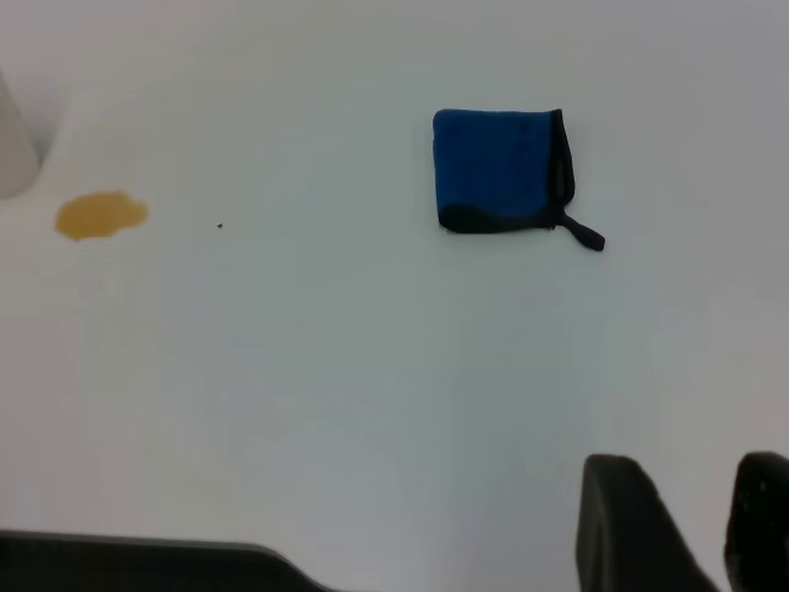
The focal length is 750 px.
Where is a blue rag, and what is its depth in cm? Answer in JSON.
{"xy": [499, 169], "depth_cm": 59.7}
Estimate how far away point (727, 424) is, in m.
0.497
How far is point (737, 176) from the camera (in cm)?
60.7
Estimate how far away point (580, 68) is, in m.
0.677
